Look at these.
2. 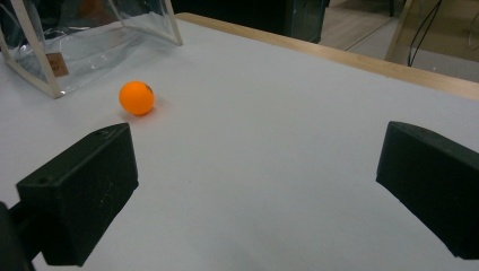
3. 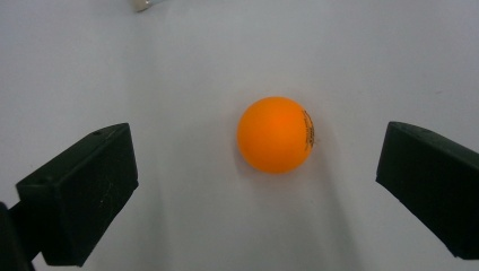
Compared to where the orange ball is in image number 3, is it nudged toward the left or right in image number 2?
Left
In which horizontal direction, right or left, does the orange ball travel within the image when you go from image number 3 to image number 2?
Left
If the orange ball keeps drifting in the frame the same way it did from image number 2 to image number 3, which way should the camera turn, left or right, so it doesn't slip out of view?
Right
